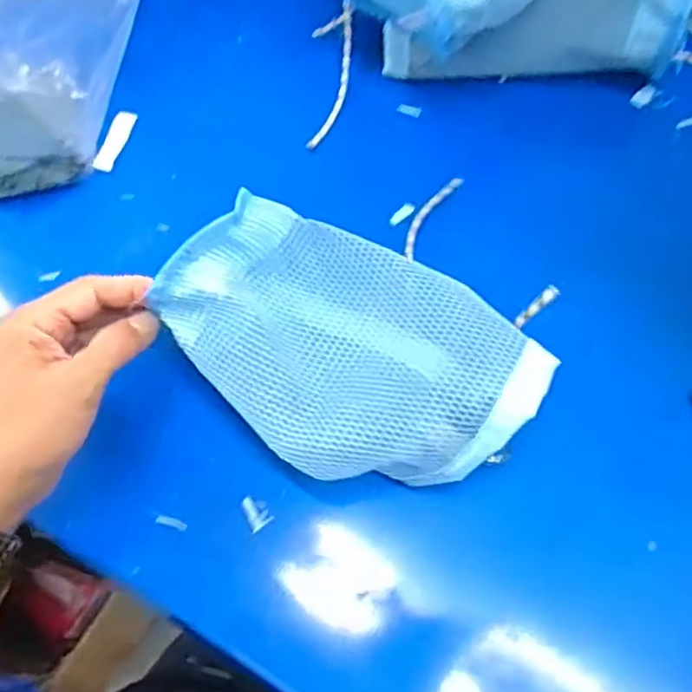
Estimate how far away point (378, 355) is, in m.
0.334
